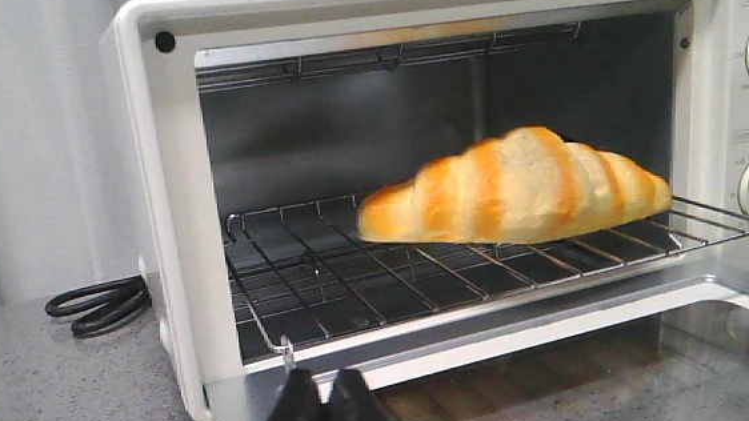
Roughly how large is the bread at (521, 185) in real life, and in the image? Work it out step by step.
Real size ~ 13.9 cm
Edge pixels: (389, 185), (667, 185)
Size in the image = 667 - 389 = 278 px
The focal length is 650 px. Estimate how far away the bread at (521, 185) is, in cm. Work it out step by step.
Depth = focal length * real size / size in the image = 650 * 13.9 / 278 = 32.5 cm
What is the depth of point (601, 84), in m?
0.42
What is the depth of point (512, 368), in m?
0.35
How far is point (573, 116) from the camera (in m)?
0.45
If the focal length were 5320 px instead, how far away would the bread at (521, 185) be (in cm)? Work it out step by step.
Depth = focal length * real size / size in the image = 5320 * 13.9 / 278 = 266.0 cm
